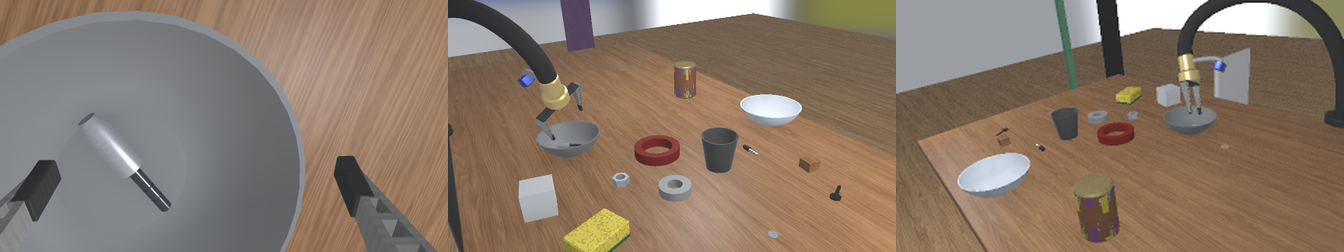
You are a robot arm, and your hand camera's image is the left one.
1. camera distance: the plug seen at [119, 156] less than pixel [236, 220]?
yes
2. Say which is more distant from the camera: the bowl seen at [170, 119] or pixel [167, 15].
the bowl seen at [170, 119]
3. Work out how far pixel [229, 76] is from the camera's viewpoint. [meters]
Looks like 0.159 m.
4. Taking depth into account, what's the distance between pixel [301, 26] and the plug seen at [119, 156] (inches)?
I'd say 4.8 in.
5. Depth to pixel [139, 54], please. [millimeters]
Close to 149 mm.
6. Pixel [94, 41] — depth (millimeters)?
I'd estimate 132 mm.
